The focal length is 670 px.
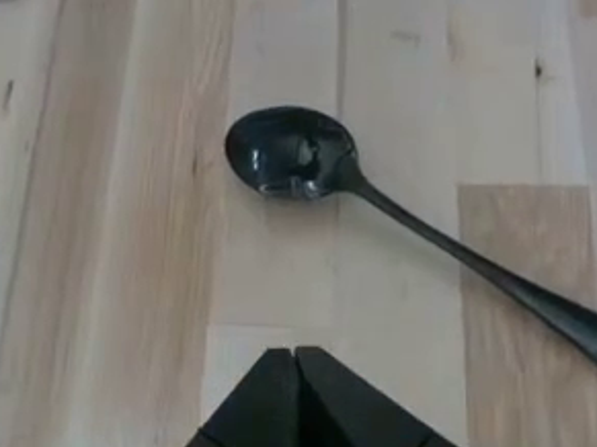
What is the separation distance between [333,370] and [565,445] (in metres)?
0.150

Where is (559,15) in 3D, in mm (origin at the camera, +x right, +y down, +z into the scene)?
(103, -83, 279)

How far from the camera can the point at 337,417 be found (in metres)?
0.079

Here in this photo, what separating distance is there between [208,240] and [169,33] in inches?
3.83

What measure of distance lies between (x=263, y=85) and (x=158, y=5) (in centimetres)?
6.3

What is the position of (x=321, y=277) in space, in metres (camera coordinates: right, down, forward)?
(0.007, 0.020, 0.238)

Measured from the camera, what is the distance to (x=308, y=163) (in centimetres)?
24.1

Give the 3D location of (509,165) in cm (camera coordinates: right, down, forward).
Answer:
(7.7, -2.1, 25.3)

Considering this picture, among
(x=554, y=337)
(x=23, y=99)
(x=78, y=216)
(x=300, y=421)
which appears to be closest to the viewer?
(x=300, y=421)

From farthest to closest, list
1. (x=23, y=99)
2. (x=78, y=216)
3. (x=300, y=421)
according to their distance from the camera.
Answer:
(x=23, y=99) → (x=78, y=216) → (x=300, y=421)

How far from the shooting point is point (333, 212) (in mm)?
248

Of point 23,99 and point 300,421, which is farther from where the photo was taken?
point 23,99

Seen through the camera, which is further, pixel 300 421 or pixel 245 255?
pixel 245 255

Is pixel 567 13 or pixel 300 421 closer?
pixel 300 421

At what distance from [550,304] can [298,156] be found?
0.325 feet

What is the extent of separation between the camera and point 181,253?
0.243m

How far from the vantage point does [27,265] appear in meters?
0.243

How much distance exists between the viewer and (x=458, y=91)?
266 millimetres

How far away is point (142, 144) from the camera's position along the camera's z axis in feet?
0.858

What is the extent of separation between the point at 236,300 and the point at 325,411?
15.6 centimetres

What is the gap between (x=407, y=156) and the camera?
0.256m

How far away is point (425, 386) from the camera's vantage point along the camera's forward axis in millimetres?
222
